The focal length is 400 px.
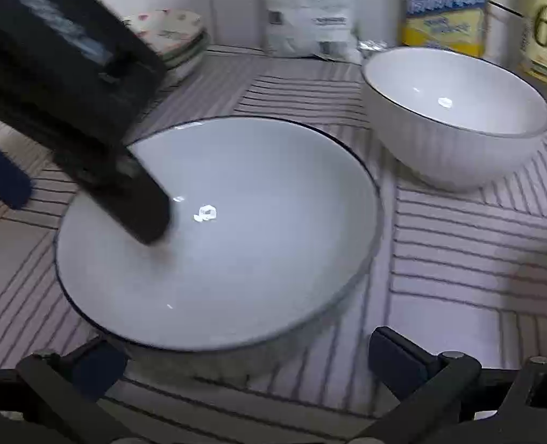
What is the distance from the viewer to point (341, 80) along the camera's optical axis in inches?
13.71

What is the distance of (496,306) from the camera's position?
181 millimetres

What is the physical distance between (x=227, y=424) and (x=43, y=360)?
9.6cm

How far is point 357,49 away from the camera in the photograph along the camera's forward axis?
368mm

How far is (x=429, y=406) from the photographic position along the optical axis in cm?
6.7

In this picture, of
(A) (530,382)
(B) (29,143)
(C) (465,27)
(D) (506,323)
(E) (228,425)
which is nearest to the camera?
(A) (530,382)

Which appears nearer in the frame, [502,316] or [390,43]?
[502,316]

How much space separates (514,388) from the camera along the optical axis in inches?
2.70

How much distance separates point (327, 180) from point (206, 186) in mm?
58

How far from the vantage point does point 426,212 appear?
22.9 cm

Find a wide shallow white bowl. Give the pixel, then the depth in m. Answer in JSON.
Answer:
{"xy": [221, 230], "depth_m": 0.187}

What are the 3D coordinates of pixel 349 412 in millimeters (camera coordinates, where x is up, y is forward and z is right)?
(-79, 153, 33)

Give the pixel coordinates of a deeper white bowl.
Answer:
(454, 117)

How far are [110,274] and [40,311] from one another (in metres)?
0.077

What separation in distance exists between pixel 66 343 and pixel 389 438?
7.14 inches

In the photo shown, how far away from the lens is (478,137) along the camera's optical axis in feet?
0.565

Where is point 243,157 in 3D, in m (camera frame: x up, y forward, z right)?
(0.029, 0.178, -0.013)

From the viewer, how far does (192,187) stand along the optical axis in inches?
7.41

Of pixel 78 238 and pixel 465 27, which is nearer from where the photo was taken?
pixel 78 238
